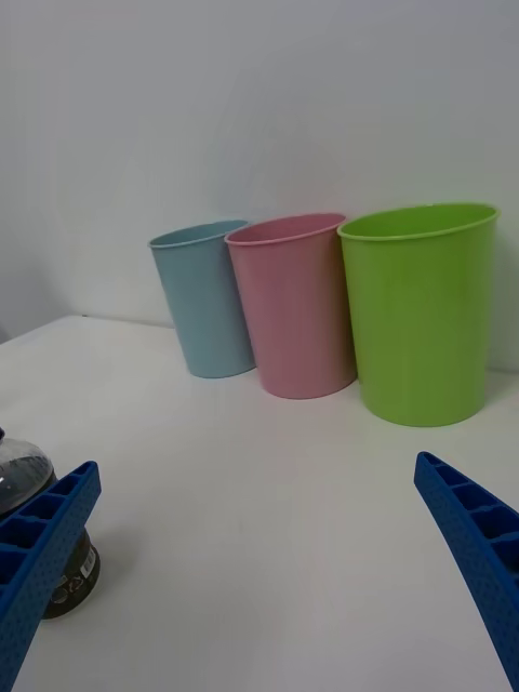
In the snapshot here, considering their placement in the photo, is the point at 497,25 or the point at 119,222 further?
the point at 119,222

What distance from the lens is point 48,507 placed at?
12.0 cm

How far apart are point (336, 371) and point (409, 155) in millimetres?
285

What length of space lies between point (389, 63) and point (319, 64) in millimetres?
91

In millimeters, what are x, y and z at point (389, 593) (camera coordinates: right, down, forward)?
(101, 184, 317)

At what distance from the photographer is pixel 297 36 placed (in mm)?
529

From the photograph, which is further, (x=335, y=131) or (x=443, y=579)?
(x=335, y=131)

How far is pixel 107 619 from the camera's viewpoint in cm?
34.0

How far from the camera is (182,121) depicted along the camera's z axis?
68.8cm

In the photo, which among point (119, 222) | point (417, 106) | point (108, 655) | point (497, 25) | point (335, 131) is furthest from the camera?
point (119, 222)

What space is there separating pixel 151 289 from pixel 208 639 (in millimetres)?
736

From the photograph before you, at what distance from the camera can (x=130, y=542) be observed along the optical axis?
409 mm

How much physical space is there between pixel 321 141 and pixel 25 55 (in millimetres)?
666

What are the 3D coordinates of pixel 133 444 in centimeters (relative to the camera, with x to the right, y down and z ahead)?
(-16.0, 12.6, 55.8)

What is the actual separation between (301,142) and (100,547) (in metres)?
0.559

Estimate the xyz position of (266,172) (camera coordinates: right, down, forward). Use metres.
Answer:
(0.017, -0.268, 0.643)

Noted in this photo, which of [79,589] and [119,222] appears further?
[119,222]

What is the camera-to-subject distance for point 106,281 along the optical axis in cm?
101.9

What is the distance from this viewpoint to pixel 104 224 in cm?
92.4

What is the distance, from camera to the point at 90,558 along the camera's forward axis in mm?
367

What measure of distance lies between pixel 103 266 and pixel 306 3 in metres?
0.685

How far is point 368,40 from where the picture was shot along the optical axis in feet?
1.599

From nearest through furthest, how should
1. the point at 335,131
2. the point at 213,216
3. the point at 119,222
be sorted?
the point at 335,131 → the point at 213,216 → the point at 119,222
